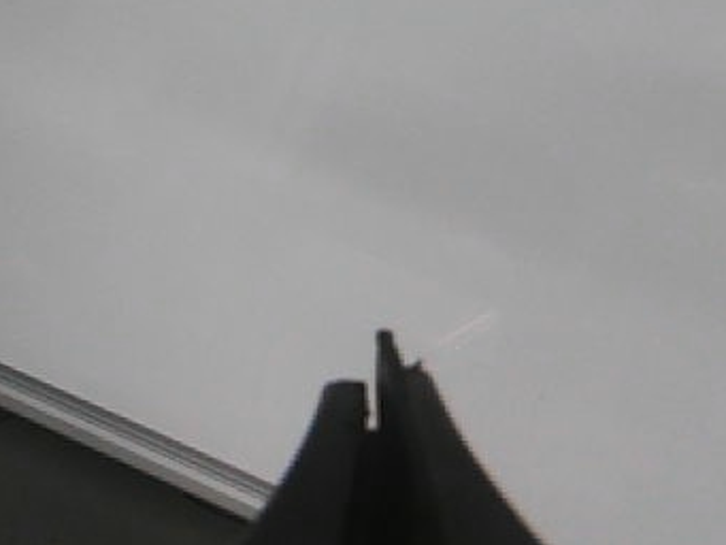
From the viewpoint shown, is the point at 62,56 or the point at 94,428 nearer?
the point at 62,56

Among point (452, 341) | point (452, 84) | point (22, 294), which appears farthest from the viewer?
point (22, 294)

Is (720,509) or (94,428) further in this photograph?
(94,428)

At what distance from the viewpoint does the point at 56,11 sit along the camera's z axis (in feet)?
1.144

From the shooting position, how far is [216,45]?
33.3cm

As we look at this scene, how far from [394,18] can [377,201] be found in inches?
2.37

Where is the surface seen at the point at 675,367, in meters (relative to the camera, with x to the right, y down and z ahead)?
(0.095, 0.029, 0.325)

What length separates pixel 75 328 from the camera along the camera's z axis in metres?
0.406

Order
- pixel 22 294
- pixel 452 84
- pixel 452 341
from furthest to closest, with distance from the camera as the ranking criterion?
pixel 22 294
pixel 452 341
pixel 452 84

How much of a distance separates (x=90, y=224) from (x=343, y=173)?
0.342 feet

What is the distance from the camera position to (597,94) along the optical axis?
0.299m

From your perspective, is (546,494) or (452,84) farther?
(546,494)

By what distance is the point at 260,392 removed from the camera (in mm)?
387

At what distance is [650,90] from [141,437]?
0.776 ft

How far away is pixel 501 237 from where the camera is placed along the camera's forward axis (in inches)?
12.89

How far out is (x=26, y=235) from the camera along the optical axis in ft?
1.294

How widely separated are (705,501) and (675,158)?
4.48 inches

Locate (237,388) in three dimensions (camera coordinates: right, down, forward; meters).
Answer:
(-0.046, 0.042, 0.389)

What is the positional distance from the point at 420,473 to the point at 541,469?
276mm

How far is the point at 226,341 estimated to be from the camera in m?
0.382

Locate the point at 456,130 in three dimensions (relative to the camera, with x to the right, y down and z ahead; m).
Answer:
(0.029, -0.043, 0.318)

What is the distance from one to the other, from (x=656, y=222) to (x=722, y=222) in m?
0.018

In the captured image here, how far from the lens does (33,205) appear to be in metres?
0.387
